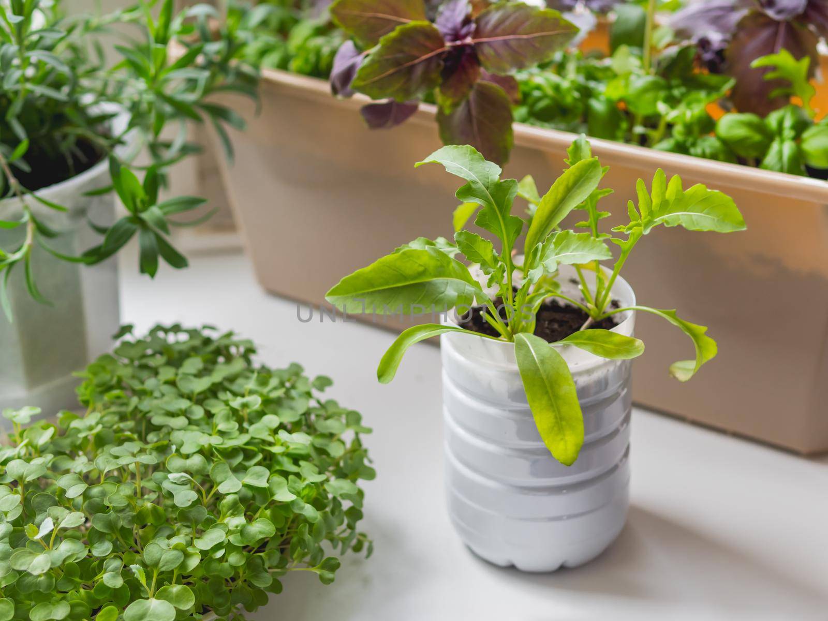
**Question:** Okay, the green arugula leaf at (407, 285) versus the purple basil leaf at (757, 46): which one's closer to the camera?
**Answer:** green arugula leaf

**Question:** Looking at this photo, what's the depth of the point at (699, 265) in centimeters? Just the number.
**Answer:** 68.4

**Question:** Range to the point at (639, 168) in centimeters? Just the number.
**Answer:** 66.9

**Question:** So how far away from us is the point at (753, 359) in this picture in centimeters? Just the number.
**Answer:** 69.5

**Question:** Does the point at (420, 160) lie beyond 100 cm of the camera?
**Answer:** nope

